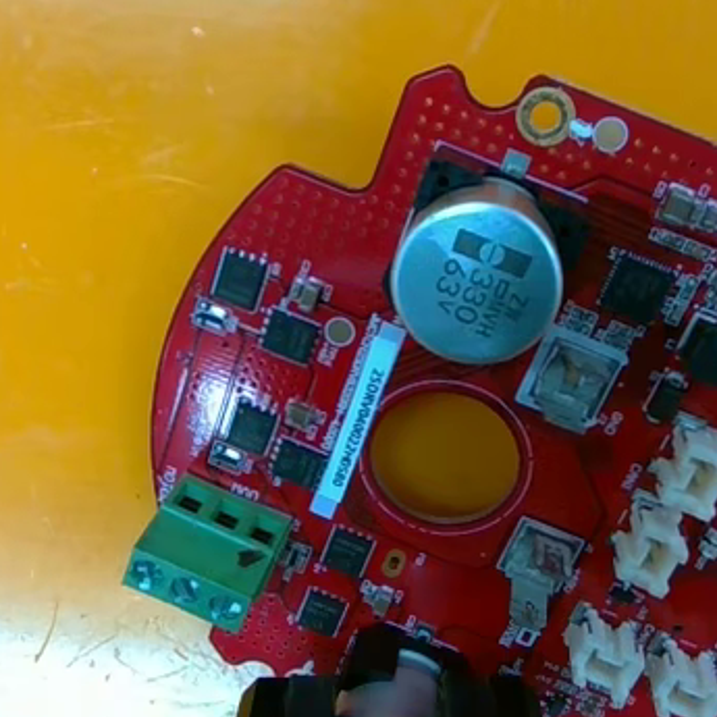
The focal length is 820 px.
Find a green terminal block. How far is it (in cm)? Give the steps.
Position in the image: (215, 555)
Edge pixels: (150, 524), (269, 578)
Span in pixels = sqrt((269 - 150)**2 + (578 - 524)**2) = 131 px
Real span ~ 1.6 cm
Depth = focal length * real span / span in pixels = 820 * 1.6 / 131 = 10.0 cm
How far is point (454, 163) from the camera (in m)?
0.096
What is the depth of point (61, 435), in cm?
10.7
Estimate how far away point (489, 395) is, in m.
0.102
